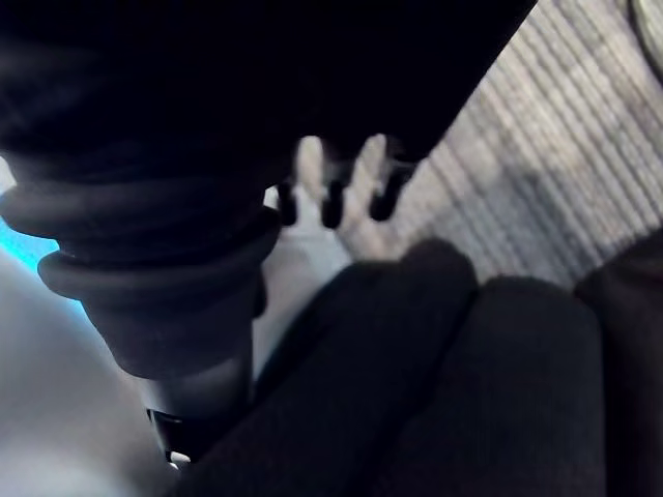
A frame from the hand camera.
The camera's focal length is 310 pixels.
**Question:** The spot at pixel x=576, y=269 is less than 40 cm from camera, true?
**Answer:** Yep

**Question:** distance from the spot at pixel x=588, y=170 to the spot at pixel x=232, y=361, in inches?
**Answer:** 10.1 in

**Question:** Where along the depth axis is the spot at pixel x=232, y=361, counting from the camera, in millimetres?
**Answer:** 79 mm

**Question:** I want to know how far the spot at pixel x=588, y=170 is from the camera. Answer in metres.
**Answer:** 0.210 m

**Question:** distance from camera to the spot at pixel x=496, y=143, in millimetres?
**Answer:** 228 mm

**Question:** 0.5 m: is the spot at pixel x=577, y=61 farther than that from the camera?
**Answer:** Nope

